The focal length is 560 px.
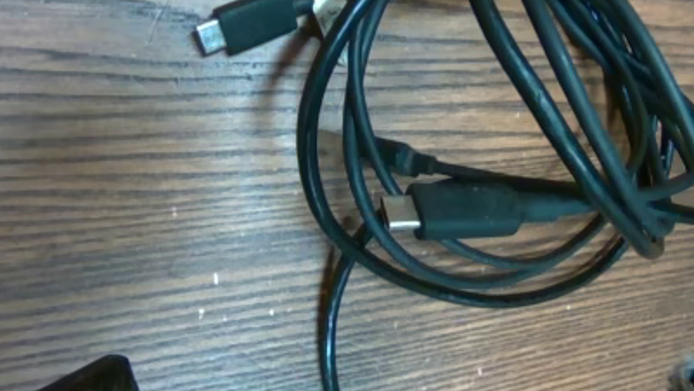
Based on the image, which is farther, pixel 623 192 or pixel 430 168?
pixel 430 168

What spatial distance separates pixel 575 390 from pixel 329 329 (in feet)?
0.354

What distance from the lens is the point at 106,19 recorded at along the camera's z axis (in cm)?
15.4

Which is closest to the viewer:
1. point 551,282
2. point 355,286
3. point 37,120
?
point 37,120

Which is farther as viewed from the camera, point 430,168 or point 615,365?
point 615,365

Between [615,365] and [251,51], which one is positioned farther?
[615,365]

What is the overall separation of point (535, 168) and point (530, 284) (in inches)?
1.69

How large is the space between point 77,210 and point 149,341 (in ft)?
0.137

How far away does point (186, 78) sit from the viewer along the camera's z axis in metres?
0.161

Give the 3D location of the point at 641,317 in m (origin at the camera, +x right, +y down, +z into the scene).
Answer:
(0.121, 0.050, 0.219)

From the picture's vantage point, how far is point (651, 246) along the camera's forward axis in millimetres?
135

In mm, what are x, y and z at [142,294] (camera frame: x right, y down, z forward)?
(-57, 28, 165)

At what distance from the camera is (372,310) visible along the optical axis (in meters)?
0.185

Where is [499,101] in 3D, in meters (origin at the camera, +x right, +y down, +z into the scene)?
(0.053, -0.033, 0.190)

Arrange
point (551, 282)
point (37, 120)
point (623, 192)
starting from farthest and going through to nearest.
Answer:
point (551, 282), point (37, 120), point (623, 192)

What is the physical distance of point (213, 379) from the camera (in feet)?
0.567

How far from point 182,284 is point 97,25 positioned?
0.242 ft

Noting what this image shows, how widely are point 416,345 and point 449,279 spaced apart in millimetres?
26

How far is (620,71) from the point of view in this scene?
7.48 inches

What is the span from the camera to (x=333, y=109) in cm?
17.4

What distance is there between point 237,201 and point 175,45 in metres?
0.046

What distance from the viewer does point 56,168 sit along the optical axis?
15.5 cm

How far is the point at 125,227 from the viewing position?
6.36 inches
